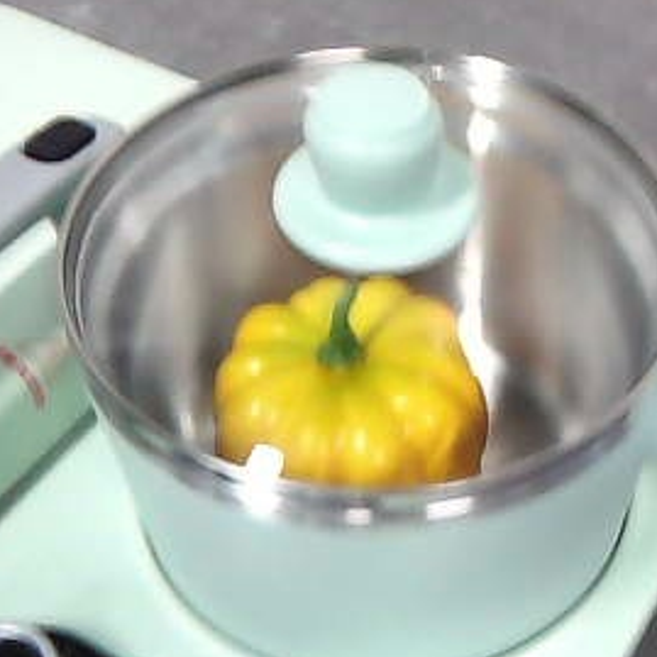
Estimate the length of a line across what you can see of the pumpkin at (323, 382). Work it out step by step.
Physical size: about 7.4 cm
Opposite edges: (216, 382), (477, 382)
Size in pixels = 477 - 216 = 261 px
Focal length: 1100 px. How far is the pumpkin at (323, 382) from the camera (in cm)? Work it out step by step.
Depth = focal length * physical size / size in pixels = 1100 * 7.4 / 261 = 31.2 cm
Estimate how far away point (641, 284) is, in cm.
29.2
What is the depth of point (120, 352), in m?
0.288
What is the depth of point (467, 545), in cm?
25.5
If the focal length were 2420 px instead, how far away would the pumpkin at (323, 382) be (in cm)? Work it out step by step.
Depth = focal length * physical size / size in pixels = 2420 * 7.4 / 261 = 68.6 cm
